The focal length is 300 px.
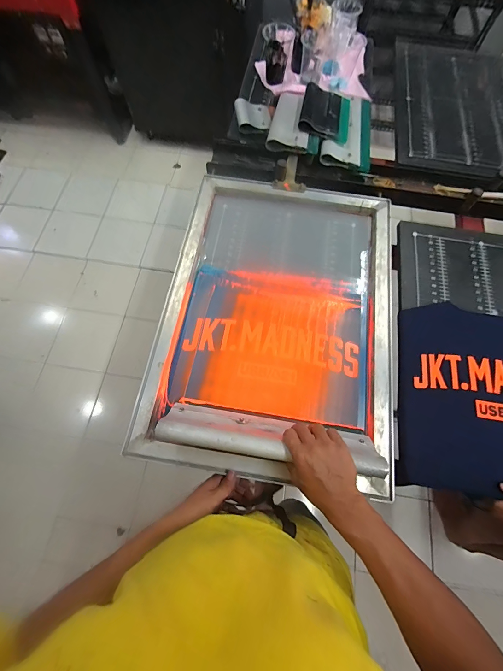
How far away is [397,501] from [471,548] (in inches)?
10.44

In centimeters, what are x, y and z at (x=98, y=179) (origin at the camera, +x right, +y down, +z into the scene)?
(-90.3, -91.9, 176.9)

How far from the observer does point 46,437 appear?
1279mm

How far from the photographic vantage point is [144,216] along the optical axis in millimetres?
1759

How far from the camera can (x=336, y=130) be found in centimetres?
74.3

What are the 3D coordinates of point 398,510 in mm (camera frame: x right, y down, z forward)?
(597, 713, 1221)

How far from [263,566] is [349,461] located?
17.9 centimetres

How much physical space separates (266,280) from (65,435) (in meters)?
1.18

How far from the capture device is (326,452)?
1.371 feet

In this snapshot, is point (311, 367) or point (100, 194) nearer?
point (311, 367)

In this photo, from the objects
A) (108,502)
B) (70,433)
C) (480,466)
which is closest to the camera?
(480,466)

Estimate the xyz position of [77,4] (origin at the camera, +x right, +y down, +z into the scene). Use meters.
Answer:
(-0.745, -1.412, 1.282)

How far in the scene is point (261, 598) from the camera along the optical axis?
0.26m

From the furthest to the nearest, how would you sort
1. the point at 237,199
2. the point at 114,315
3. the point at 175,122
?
the point at 175,122
the point at 114,315
the point at 237,199

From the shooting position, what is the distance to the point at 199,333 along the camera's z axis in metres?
0.62

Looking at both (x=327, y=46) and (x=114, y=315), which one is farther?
(x=114, y=315)

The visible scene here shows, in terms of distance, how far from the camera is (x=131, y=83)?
1.57 metres

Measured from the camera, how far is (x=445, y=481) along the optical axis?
0.56 metres

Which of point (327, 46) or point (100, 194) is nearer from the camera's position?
point (327, 46)

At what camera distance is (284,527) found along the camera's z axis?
0.42 meters

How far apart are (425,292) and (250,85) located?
0.80 metres

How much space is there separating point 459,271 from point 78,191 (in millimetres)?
1959

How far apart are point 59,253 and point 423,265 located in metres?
1.72
